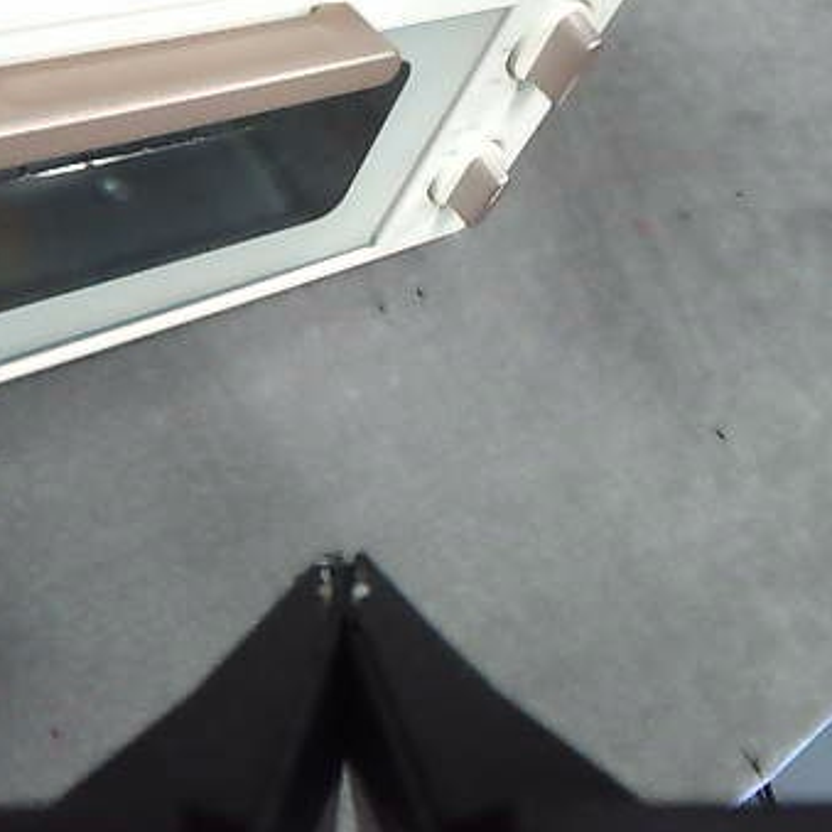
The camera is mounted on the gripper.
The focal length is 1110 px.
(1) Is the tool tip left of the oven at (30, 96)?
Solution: no
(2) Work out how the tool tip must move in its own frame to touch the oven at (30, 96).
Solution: left 7.4 cm, up 3.9 cm, forward 16.0 cm
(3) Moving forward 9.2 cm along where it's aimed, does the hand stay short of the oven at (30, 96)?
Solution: yes
